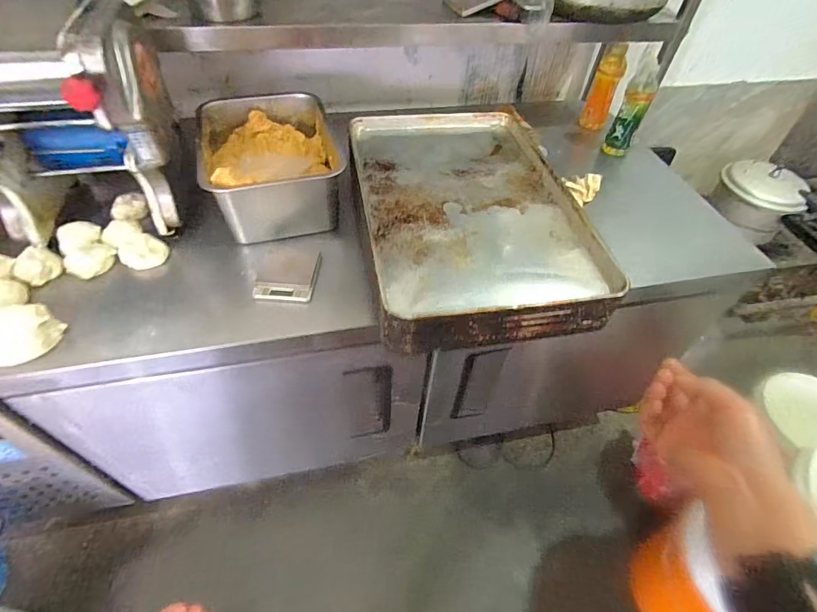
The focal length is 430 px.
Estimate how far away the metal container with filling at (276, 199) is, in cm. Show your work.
Edges: (270, 94), (270, 242)
Physical size ≈ 31.6 cm
Size in the image = 242 − 94 = 148 px
Distance from the camera = focal length × physical size ÷ size in the image = 430 × 31.6 ÷ 148 = 91.8 cm
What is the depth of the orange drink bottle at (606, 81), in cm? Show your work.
Edges: (621, 43), (587, 130)
Physical size ≈ 26.2 cm
Size in the image = √((621 − 587)² + (130 − 43)²) = 93 px
Distance from the camera = focal length × physical size ÷ size in the image = 430 × 26.2 ÷ 93 = 121.1 cm
